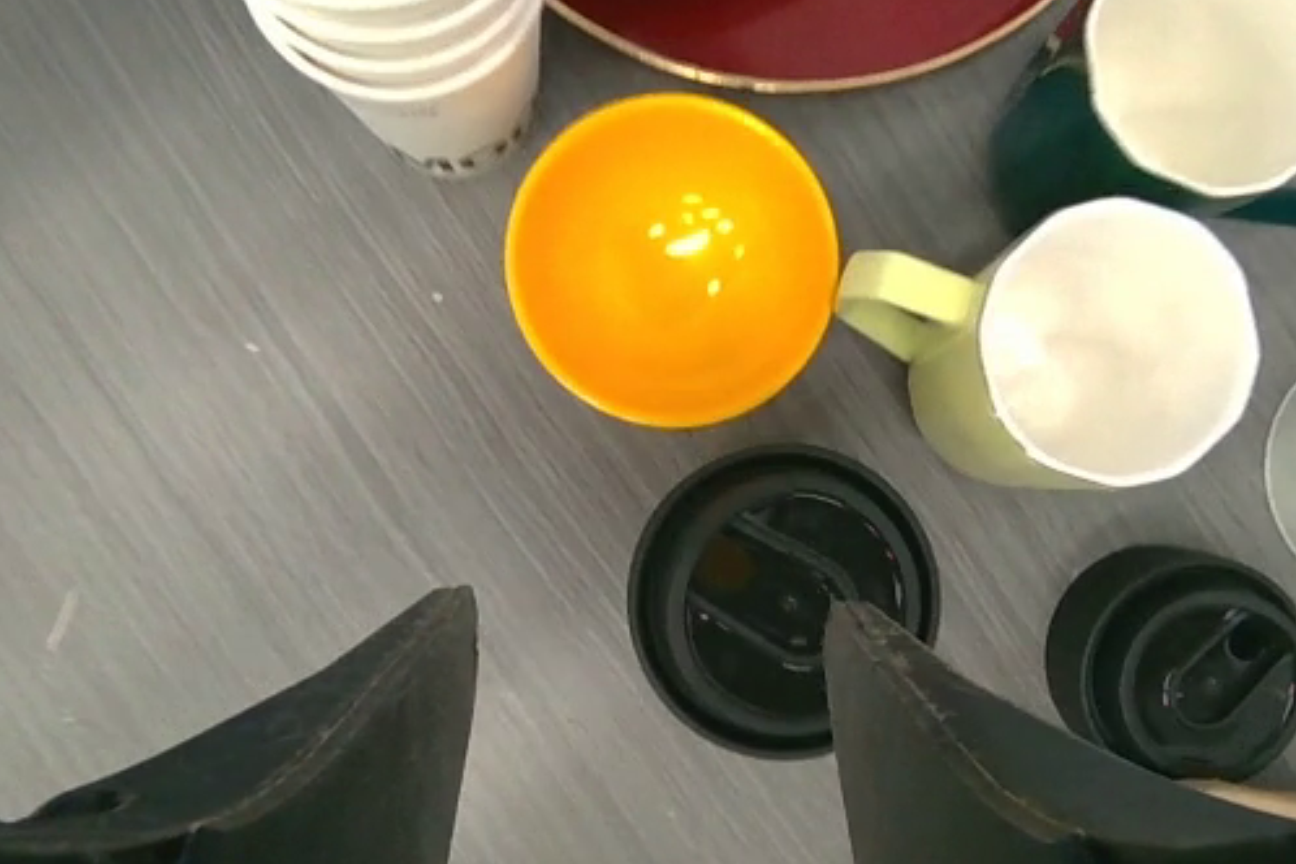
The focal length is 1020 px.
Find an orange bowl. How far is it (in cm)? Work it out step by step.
Pixel: (670, 240)
Opposite edges: (672, 94), (672, 425)
Span in pixels = 425 − 94 = 331 px
True span ≈ 11.1 cm
Depth = focal length × true span / span in pixels = 1020 × 11.1 / 331 = 34.2 cm
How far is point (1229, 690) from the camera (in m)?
0.365
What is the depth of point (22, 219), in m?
0.386
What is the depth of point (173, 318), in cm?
38.8
